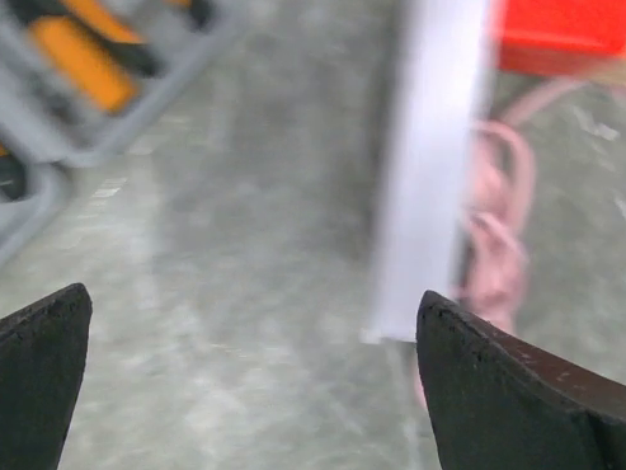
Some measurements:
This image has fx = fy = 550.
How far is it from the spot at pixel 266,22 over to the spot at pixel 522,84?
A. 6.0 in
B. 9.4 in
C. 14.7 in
A. 6.0 in
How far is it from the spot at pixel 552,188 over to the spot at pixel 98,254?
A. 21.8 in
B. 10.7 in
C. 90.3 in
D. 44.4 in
B. 10.7 in
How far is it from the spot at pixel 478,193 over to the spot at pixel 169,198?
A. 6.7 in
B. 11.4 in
A. 6.7 in
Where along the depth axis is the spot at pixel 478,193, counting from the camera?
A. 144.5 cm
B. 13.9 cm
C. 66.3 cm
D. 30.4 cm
D. 30.4 cm
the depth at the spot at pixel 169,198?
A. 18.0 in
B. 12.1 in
B. 12.1 in
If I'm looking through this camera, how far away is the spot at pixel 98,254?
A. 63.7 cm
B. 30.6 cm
B. 30.6 cm
